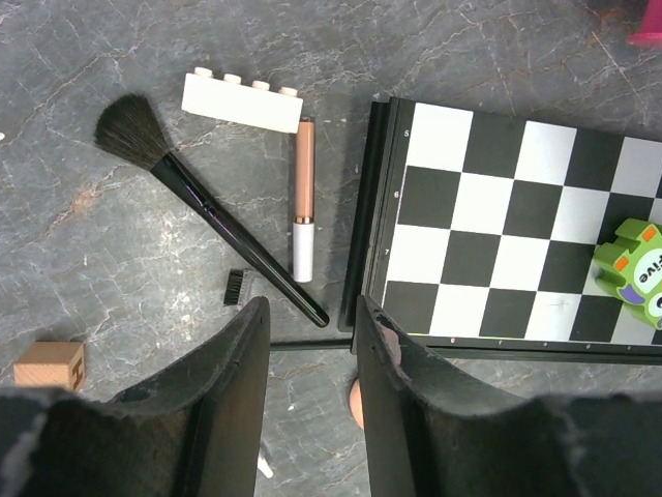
<question>A vertical line sweeps across the photo from right to left. Which does it reach last, the white cap at (302, 230) or the green owl block at (650, 276)?</question>
<answer>The white cap</answer>
<question>One person says the green owl block at (650, 276) is left of the white cap at (302, 230) in the camera view; another says right. Which word did the correct person use: right or left?</question>
<answer>Right</answer>
